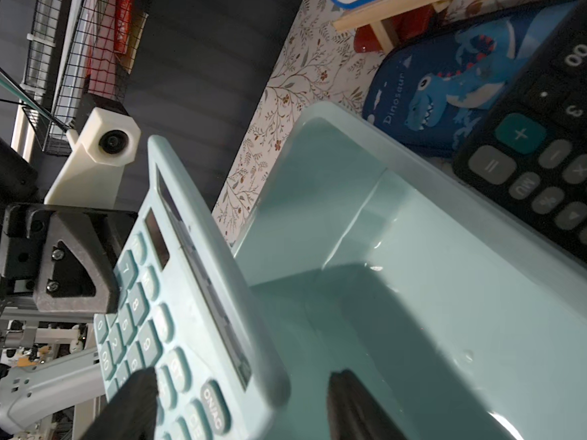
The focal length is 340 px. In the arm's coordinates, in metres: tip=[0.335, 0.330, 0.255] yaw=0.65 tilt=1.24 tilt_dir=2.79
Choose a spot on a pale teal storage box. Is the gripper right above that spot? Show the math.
Pale teal storage box: pixel (548, 396)
Where the gripper would land: (285, 387)
Error right in the picture ≈ -0.015 m (as if seen from straight overhead; perspective puts the point's pixel right of the landing spot)
Error up in the picture ≈ -0.006 m
Picture right, in the arm's axes = (cos(yaw), sin(yaw)) = (cos(0.65), sin(0.65)) = (0.796, 0.605)
Picture up, in the arm's axes = (-sin(yaw), cos(yaw)) = (-0.605, 0.796)
Move = error right × picture right + error up × picture up = -0.015 × (0.796, 0.605) + (-0.006) × (-0.605, 0.796) = (-0.008, -0.014) m
Target = tip + move = (0.335, 0.330) + (-0.008, -0.014) = (0.327, 0.316) m
Length of the move = √((-0.008)² + (-0.014)²) = 0.016 m
Lined up (within 0.02 m)? 0.016 < 0.02, so yes
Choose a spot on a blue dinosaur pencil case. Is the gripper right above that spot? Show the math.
Blue dinosaur pencil case: pixel (441, 77)
Where the gripper would land: (285, 387)
Error right in the picture ≈ -0.003 m
Error up in the picture ≈ 0.218 m
Picture right, in the arm's axes = (cos(yaw), sin(yaw)) = (cos(0.65), sin(0.65)) = (0.796, 0.605)
Picture up, in the arm's axes = (-sin(yaw), cos(yaw)) = (-0.605, 0.796)
Move = error right × picture right + error up × picture up = -0.003 × (0.796, 0.605) + 0.218 × (-0.605, 0.796) = (-0.134, 0.172) m
Target = tip + move = (0.335, 0.330) + (-0.134, 0.172) = (0.201, 0.502) m
Length of the move = √((-0.134)² + 0.172²) = 0.218 m
Lined up (within 0.02 m)? 0.218 ≥ 0.02, so no
